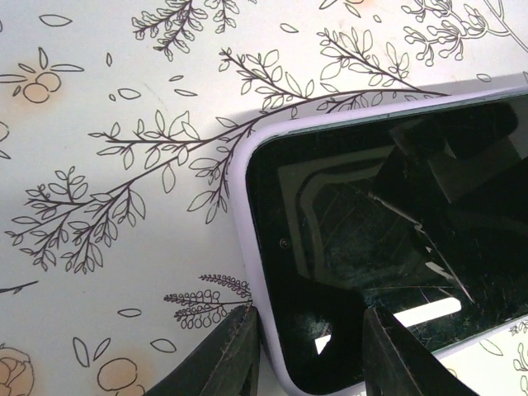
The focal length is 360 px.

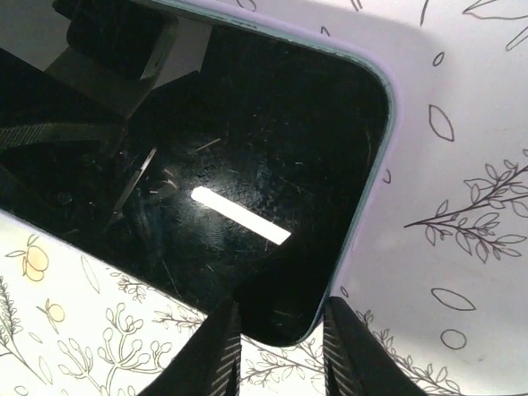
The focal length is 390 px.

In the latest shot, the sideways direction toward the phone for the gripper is left.
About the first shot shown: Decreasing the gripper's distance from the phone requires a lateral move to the right.
